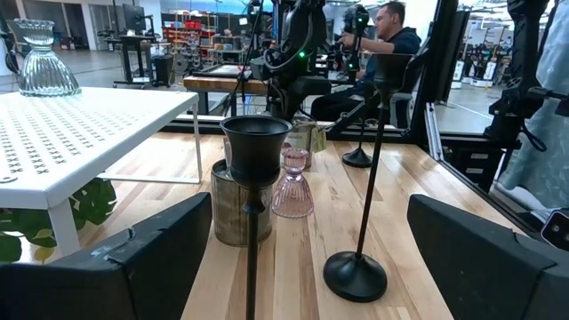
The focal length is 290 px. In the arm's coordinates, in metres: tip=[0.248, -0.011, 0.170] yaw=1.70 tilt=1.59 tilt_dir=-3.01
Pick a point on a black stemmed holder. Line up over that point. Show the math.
Black stemmed holder: pixel (255, 142)
Where the gripper would land: below the picture
Gap right in the picture ≈ -0.025 m
Gap up in the picture ≈ 0.019 m
Picture right, in the arm's axes = (cos(yaw), sin(yaw)) = (cos(1.70), sin(1.70)) = (-0.129, 0.992)
Picture up, in the arm's axes = (-sin(yaw), cos(yaw)) = (-0.992, -0.129)
Move = gap right · picture right + gap up · picture up = -0.025 · (-0.129, 0.992) + 0.019 · (-0.992, -0.129) = (-0.016, -0.027) m
Target = tip + move = (0.248, -0.011) + (-0.016, -0.027) = (0.232, -0.038) m
Distance to move = √((-0.016)² + (-0.027)²) = 0.031 m
Lined up already (within 0.02 m)? 0.031 ≥ 0.02, so no
